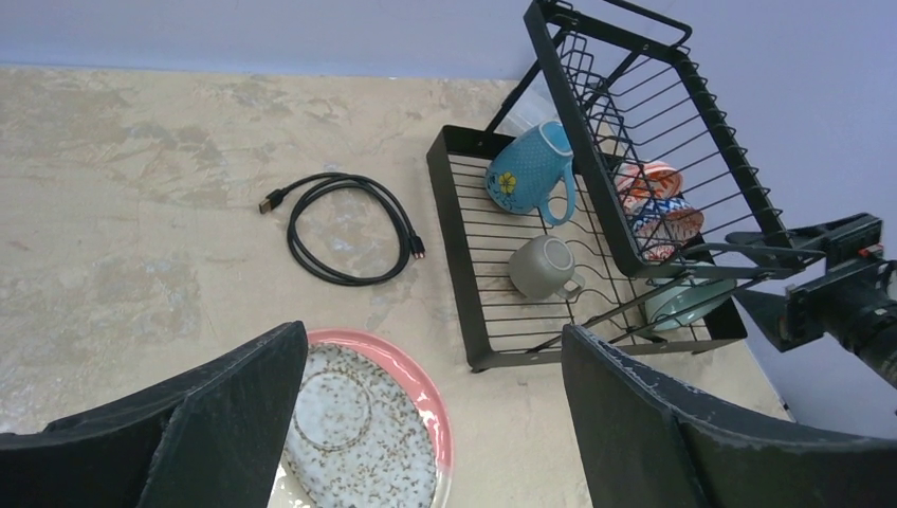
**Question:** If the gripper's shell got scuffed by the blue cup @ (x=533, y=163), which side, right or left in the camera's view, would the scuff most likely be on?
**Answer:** Right

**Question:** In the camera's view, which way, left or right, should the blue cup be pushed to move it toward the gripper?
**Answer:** Left

